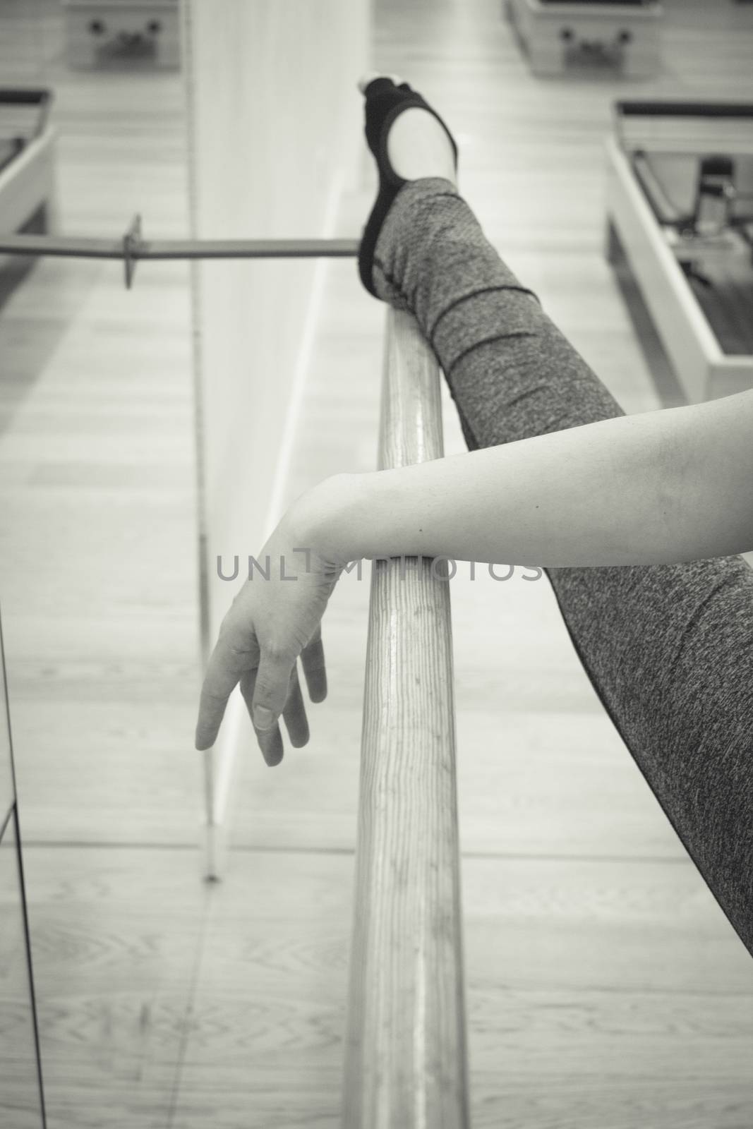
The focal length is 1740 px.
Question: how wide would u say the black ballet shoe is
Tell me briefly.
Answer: 8 centimeters wide.

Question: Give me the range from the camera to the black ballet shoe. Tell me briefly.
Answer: 169 centimeters, roughly.

